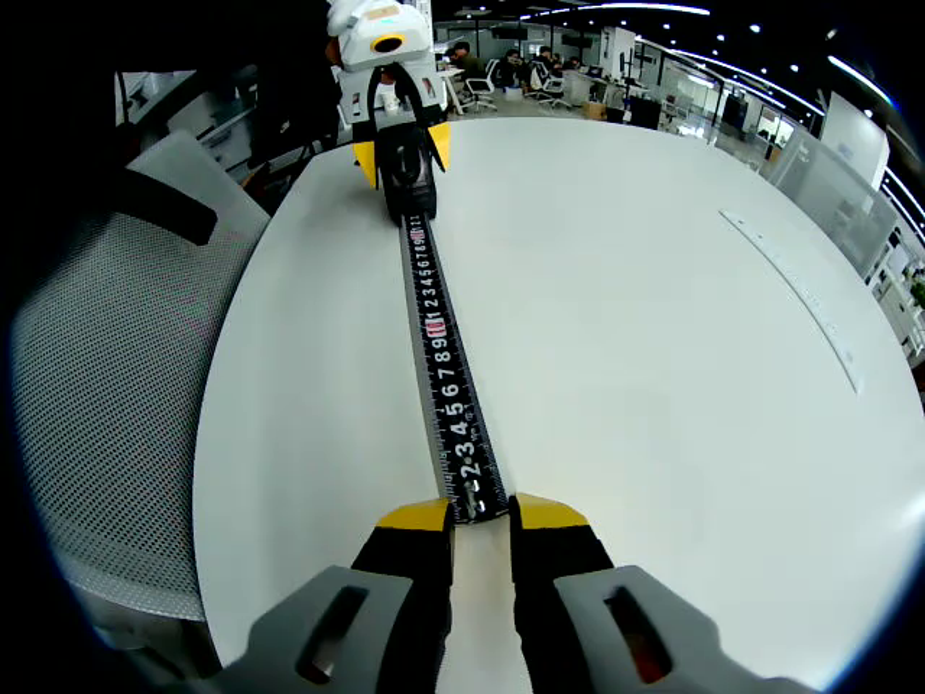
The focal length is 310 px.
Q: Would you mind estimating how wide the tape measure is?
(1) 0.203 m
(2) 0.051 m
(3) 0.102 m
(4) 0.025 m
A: 4
